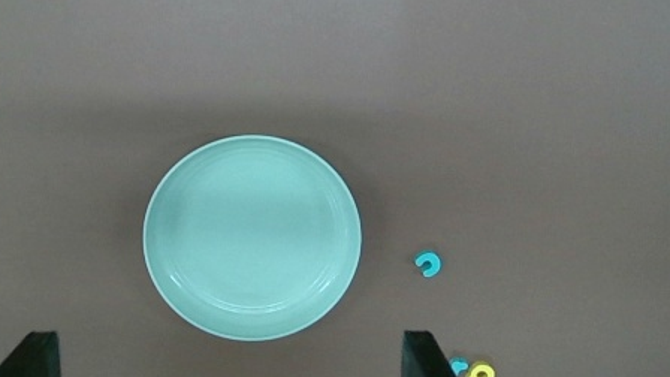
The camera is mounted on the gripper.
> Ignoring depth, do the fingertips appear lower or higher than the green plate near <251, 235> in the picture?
lower
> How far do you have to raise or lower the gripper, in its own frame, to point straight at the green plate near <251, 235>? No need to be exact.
down: 3 in
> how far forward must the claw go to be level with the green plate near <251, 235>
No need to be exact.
15 in
